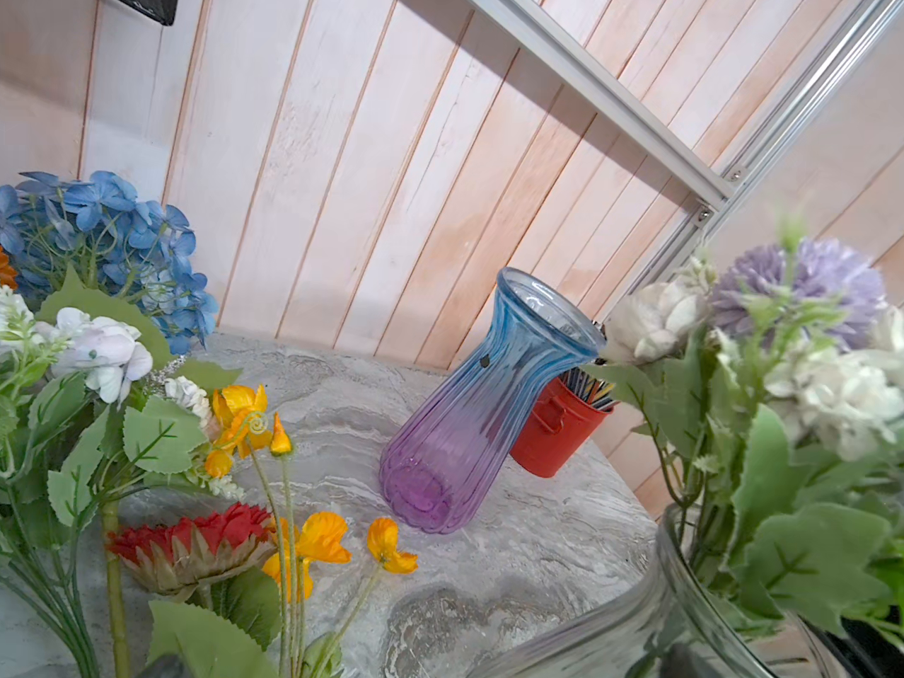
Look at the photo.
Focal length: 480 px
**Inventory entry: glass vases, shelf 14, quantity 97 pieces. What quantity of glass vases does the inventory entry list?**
97 pieces

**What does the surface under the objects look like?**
It is a grey surface with a swirling, marble-like pattern.

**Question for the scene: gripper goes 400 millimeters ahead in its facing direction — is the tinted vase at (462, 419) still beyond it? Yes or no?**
no

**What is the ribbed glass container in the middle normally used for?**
Holding flowers

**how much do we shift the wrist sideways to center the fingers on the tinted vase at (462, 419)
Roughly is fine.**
38 millimeters right

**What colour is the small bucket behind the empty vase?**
Red

